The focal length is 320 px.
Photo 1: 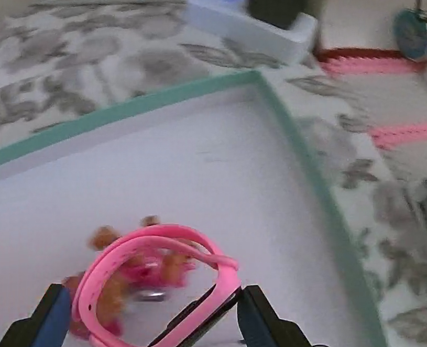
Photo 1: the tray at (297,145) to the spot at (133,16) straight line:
22.6 centimetres.
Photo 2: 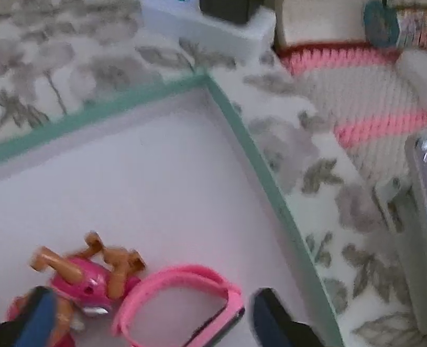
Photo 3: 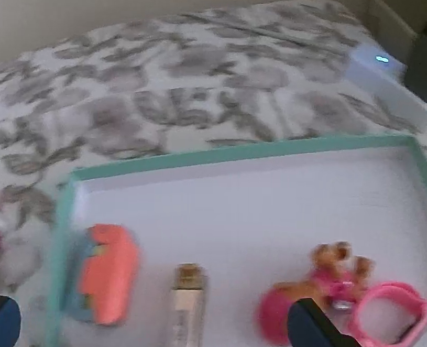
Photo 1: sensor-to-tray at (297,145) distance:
19.9 centimetres.
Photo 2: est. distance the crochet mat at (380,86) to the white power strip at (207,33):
16.8 centimetres.
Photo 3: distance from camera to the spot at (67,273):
20.3 centimetres.
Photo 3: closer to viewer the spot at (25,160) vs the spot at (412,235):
The spot at (412,235).
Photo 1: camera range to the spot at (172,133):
22.8 centimetres.
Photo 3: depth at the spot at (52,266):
19.1 centimetres.
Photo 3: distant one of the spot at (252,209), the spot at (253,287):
The spot at (252,209).
